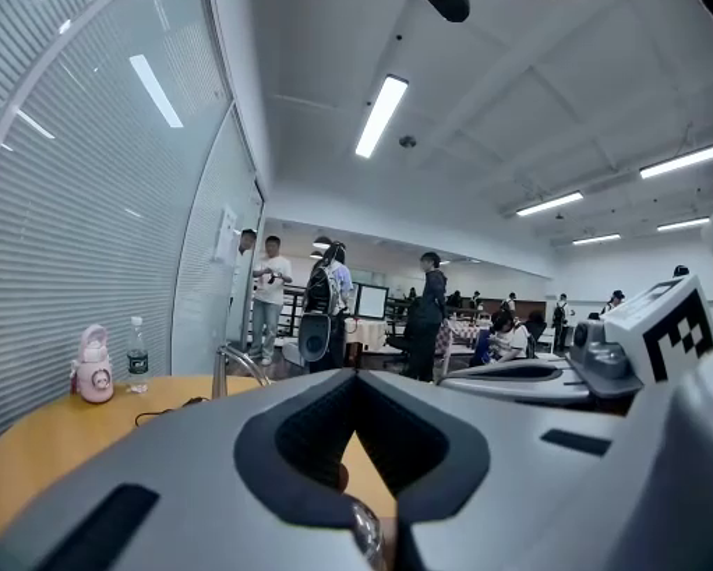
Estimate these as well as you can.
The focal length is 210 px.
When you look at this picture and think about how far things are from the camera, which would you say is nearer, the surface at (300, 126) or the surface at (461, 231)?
The surface at (300, 126)
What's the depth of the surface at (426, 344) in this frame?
Around 2.32 meters
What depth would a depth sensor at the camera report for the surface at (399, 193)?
Around 3.77 meters
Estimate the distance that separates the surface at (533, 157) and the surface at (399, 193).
Around 2.51 meters
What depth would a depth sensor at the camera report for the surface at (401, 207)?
Around 3.78 meters
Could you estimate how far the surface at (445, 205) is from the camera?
Around 4.04 meters
